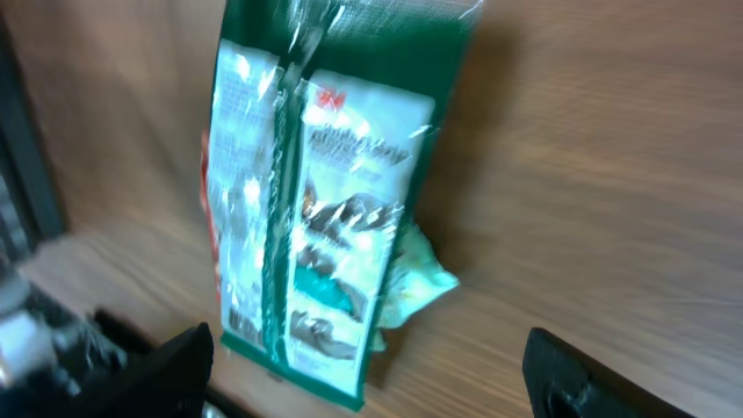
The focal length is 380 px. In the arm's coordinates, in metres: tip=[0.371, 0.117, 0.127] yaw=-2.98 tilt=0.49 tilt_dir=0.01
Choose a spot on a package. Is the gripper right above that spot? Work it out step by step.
Package: at (337, 69)
Where the gripper would land: (482, 197)
Error right in the image ≈ -0.065 m
Error up in the image ≈ 0.065 m
Image right, in the arm's axes = (cos(yaw), sin(yaw)) = (cos(-2.98), sin(-2.98)) = (-0.987, -0.161)
Image up, in the arm's axes = (-sin(yaw), cos(yaw)) = (0.161, -0.987)
Move = error right × image right + error up × image up = -0.065 × (-0.987, -0.161) + 0.065 × (0.161, -0.987) = (0.075, -0.054) m
Goal = tip + move = (0.371, 0.117) + (0.075, -0.054) = (0.446, 0.063) m
Length of the move = √(0.075² + (-0.054)²) = 0.092 m
Lined up (within 0.02 m)? 0.092 ≥ 0.02, so no
